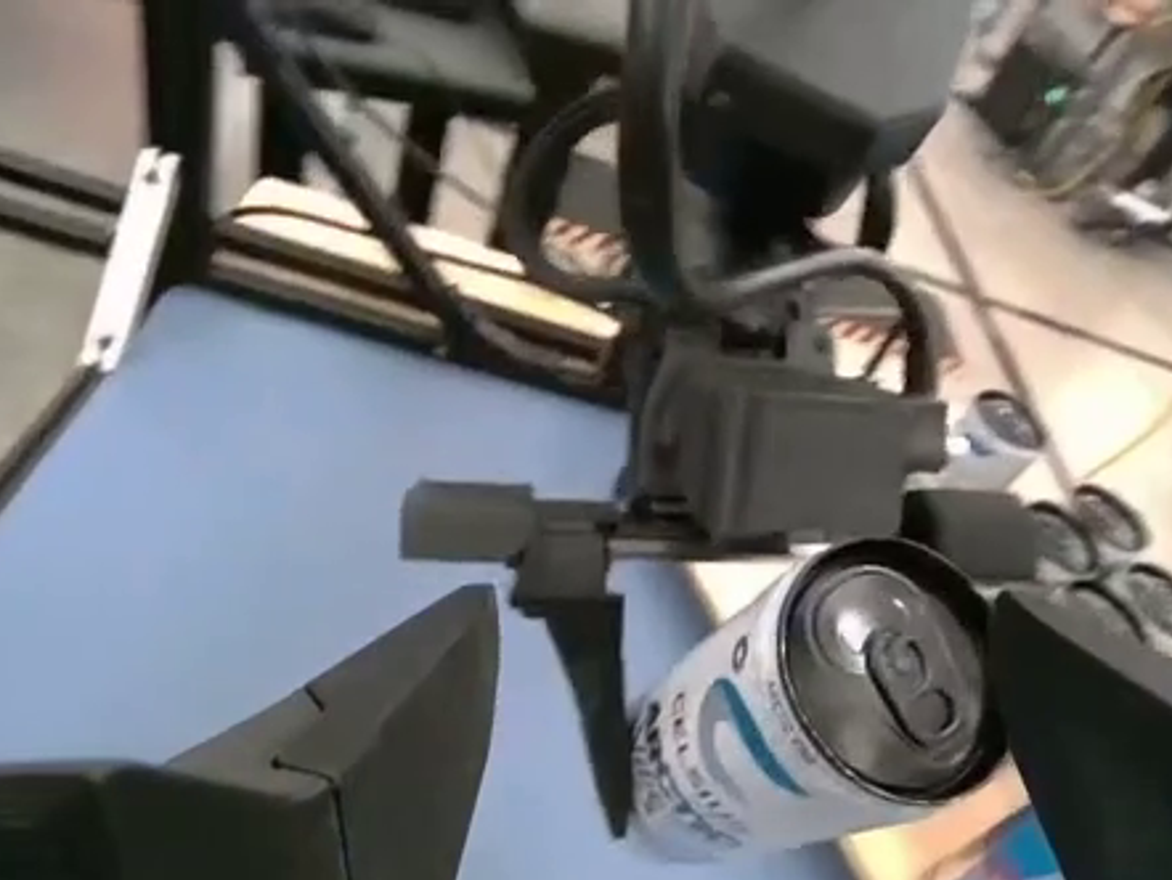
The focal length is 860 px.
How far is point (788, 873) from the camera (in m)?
0.503
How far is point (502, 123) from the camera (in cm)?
96.1
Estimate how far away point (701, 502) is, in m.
0.198
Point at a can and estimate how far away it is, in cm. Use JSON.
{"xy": [818, 727], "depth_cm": 15.9}
